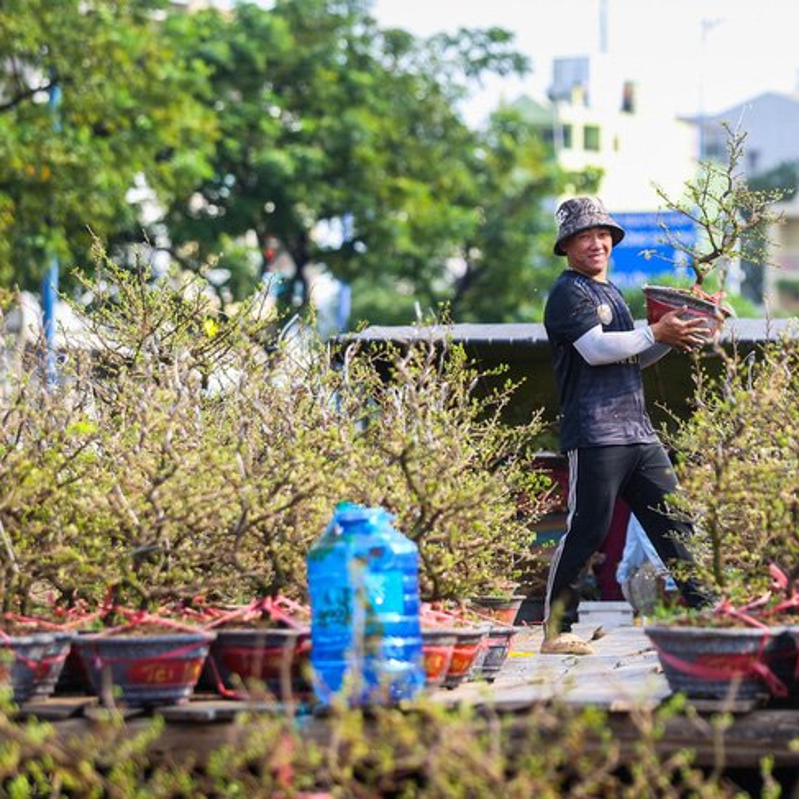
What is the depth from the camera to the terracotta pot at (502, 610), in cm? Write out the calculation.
Opposite edges: (472, 600), (524, 599)
Real span parallel to the image plane ≈ 24.1 cm
Span in pixels = √((524 - 472)² + (600 - 599)²) = 52 px
Focal length ≈ 3910 px
Depth = focal length · real span / span in pixels = 3910 · 24.1 / 52 = 1812.1 cm
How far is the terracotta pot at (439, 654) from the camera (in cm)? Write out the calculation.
Opposite edges: (437, 629), (437, 687)
Real span parallel to the image plane ≈ 20.4 cm
Span in pixels = 687 - 629 = 58 px
Depth = focal length · real span / span in pixels = 3910 · 20.4 / 58 = 1375.2 cm
